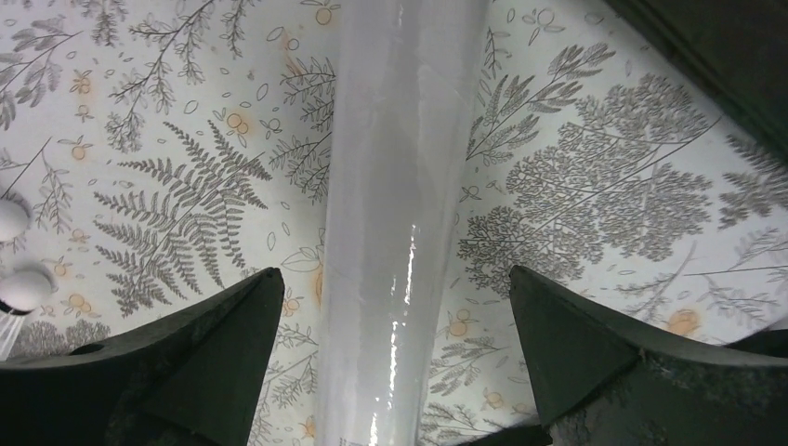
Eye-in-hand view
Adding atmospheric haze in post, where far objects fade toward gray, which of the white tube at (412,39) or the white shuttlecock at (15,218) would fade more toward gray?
the white shuttlecock

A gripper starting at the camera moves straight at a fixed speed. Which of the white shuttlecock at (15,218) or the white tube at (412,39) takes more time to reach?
the white shuttlecock

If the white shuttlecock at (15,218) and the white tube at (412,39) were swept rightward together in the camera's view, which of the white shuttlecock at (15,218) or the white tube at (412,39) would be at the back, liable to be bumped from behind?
the white shuttlecock

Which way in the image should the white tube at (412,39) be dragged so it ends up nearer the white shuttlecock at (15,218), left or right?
left

